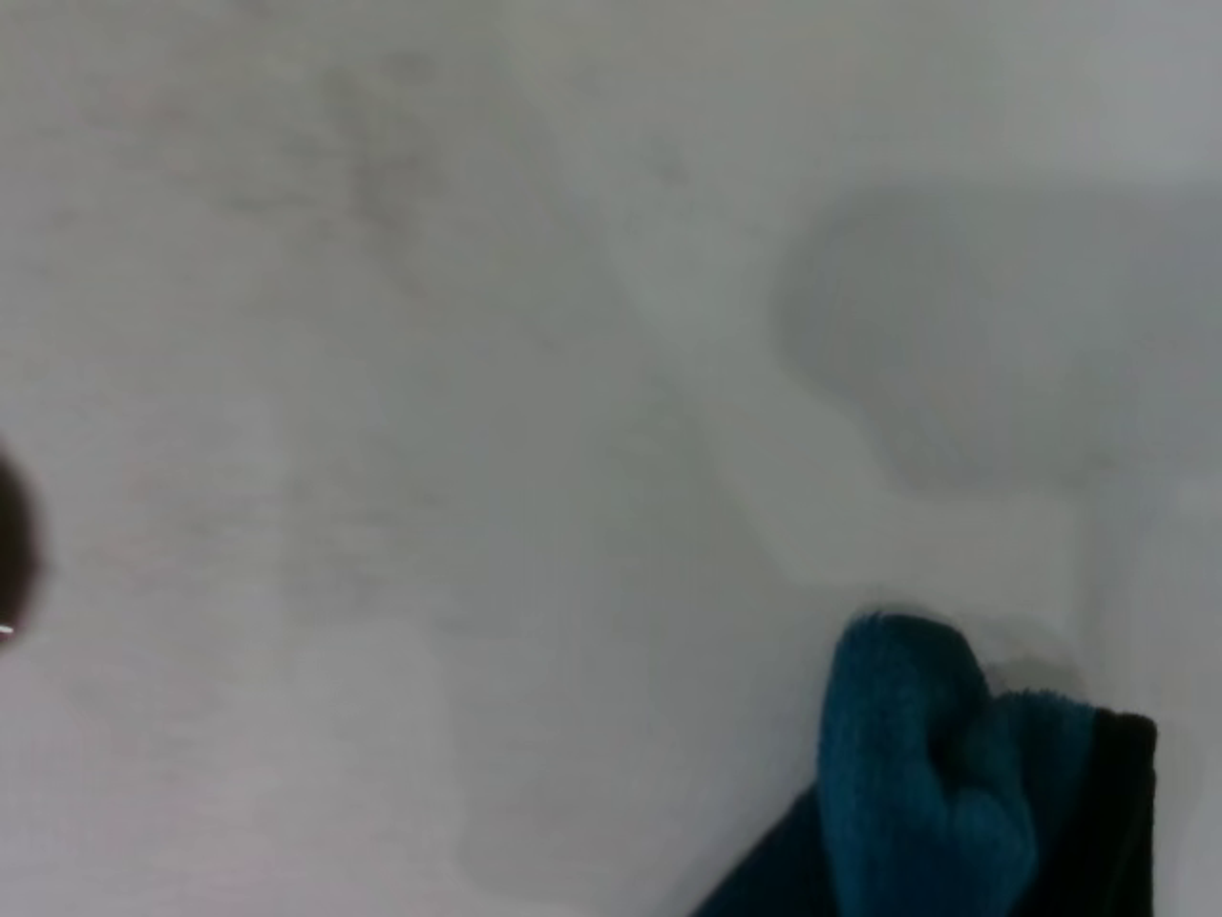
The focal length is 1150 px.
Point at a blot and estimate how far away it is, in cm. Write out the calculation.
Position in the image: (20, 516)
Edges: (21, 476), (21, 633)
Apparent size = 633 - 476 = 157 px
True size ≈ 2.6 cm
Depth = focal length × true size / apparent size = 1150 × 2.6 / 157 = 19.0 cm
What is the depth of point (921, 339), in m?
0.207
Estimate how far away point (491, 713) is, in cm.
19.8
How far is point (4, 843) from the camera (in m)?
0.191
